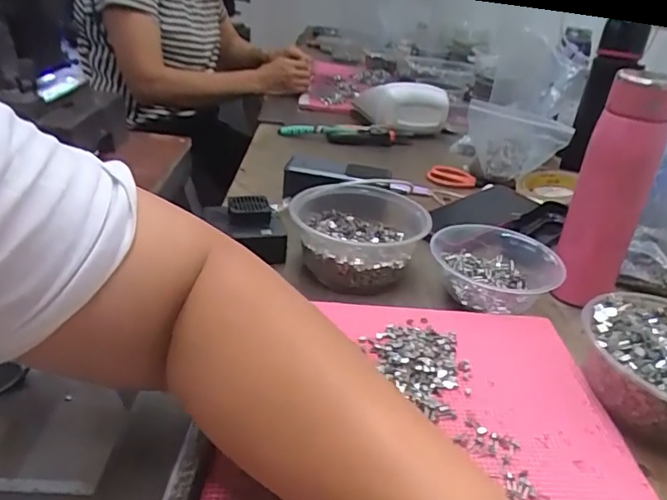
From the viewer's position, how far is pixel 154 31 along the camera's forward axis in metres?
1.051

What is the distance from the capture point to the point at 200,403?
10.01 inches

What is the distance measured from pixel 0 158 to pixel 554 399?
35.9 centimetres

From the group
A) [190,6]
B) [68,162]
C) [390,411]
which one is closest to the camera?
[390,411]

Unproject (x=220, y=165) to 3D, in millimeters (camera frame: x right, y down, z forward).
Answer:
(-206, -156, 970)

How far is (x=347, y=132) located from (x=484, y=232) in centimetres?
41.7

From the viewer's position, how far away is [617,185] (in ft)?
1.492

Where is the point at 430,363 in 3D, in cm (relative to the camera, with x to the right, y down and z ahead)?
(7.2, 8.4, 37.9)

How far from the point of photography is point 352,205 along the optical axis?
0.556m

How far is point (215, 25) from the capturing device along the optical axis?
1.199 m

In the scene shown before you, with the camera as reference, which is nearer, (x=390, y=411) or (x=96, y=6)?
(x=390, y=411)

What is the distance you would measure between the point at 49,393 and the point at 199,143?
2.435ft

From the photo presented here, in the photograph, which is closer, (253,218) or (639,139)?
(639,139)

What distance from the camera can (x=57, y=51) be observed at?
0.729m

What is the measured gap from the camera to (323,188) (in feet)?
1.826

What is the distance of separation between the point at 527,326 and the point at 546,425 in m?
0.119

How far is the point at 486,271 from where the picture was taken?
50.3 cm

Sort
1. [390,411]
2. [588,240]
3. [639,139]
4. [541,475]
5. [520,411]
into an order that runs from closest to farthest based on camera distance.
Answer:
1. [390,411]
2. [541,475]
3. [520,411]
4. [639,139]
5. [588,240]

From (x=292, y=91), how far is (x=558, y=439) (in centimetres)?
97.1

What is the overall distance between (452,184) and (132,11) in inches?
31.27

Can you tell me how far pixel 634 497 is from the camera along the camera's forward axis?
30.3 cm

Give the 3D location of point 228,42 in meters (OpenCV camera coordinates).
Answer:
(-0.277, -0.551, 1.395)

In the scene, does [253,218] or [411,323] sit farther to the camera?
[253,218]
